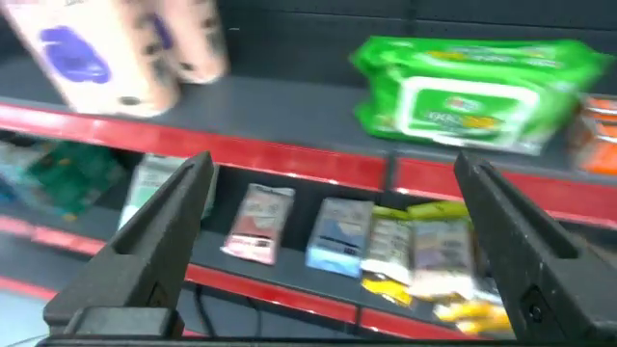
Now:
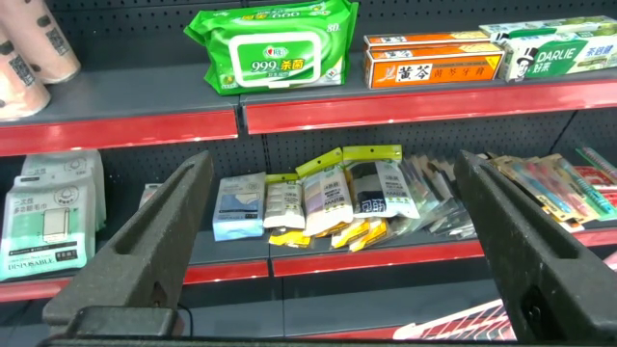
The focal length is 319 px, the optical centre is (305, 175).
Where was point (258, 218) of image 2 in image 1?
[358, 256]
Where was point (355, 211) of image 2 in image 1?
[476, 286]
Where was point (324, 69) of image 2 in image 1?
[522, 136]
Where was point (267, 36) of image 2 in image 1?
[460, 83]
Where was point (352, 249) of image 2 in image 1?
[462, 329]
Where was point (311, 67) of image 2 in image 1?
[507, 132]
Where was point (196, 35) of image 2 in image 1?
[365, 66]
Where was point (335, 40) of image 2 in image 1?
[555, 103]
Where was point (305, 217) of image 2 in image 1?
[411, 271]
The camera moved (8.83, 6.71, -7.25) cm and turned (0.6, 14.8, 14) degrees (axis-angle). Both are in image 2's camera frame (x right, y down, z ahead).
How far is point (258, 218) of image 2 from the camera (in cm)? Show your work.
In image 1: (358, 256)
Lens distortion: small
With the camera's turn undone = (358, 256) rotated by (-0.6, -14.8, -14) degrees = (294, 253)
Disparity in x = 294 - 258 = 36 px
Pixels from centre = 294 - 305 = -11 px
Depth = (focal length * move right - pixels from centre * move ahead) / disparity = (319 * 8.83 - (-11) * (-7.25)) / 36 = (2816.77 - 79.75) / 36 = 2737.02 / 36 = 76.0 cm
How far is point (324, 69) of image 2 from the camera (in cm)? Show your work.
In image 1: (522, 136)
Lens distortion: small
With the camera's turn undone = (522, 136) rotated by (-0.6, -14.8, -14) degrees = (405, 108)
Disparity in x = 405 - 324 = 81 px
Pixels from centre = 405 - 305 = 100 px
Depth = (focal length * move right - pixels from centre * move ahead) / disparity = (319 * 8.83 - 100 * (-7.25)) / 81 = (2816.77 - (-725)) / 81 = 3541.77 / 81 = 43.7 cm
